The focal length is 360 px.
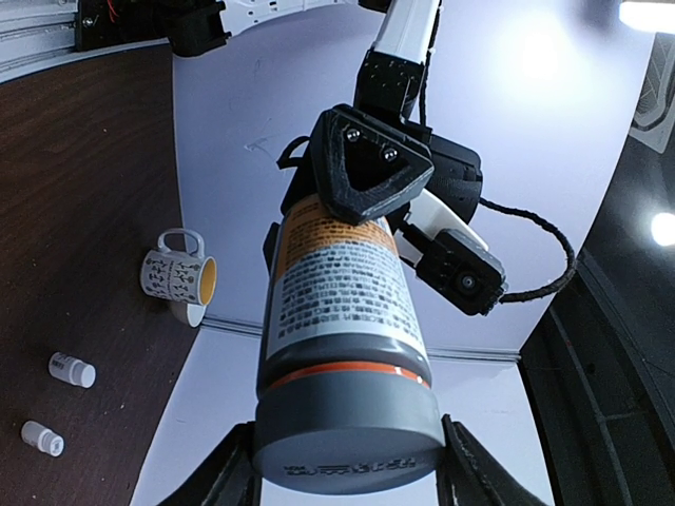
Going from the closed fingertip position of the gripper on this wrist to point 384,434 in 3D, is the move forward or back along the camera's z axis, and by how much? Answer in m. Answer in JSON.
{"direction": "back", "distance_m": 0.020}

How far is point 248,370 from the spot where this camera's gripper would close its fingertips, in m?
0.84

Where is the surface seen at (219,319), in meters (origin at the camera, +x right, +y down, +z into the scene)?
(-0.344, 0.195, 0.952)

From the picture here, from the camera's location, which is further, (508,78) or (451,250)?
(508,78)

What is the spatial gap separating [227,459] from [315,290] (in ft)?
0.17

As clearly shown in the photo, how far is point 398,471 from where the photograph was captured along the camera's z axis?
8.2 centimetres

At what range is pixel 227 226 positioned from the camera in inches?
30.75

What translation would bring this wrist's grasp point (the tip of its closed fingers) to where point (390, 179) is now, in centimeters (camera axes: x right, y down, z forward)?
(2.0, -8.6, 6.5)

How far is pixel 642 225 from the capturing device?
2.17 meters

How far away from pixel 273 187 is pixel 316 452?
686 millimetres

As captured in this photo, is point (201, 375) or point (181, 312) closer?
point (181, 312)

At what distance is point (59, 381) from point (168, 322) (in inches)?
13.81

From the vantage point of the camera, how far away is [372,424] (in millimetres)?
70

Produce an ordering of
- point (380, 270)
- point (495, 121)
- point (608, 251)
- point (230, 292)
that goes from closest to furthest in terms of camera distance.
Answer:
point (380, 270)
point (495, 121)
point (230, 292)
point (608, 251)

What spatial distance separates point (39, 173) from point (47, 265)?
4.22 inches

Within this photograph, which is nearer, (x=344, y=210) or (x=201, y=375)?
(x=344, y=210)

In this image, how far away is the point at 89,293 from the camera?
0.41 metres

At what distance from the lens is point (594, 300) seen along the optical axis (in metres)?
2.73

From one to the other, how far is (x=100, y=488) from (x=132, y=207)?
0.47 m

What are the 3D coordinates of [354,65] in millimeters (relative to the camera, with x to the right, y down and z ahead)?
(21, -326, 577)

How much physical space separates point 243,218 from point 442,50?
535 mm

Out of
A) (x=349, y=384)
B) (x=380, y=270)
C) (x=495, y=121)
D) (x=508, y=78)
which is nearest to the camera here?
(x=349, y=384)

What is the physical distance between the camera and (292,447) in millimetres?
73

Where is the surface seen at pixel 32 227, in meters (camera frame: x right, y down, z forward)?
(-0.336, -0.025, 0.285)

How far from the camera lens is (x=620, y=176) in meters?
2.44

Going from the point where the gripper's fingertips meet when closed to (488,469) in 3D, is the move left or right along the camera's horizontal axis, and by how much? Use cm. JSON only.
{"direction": "right", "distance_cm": 3.0}

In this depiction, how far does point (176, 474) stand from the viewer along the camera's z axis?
0.59 meters
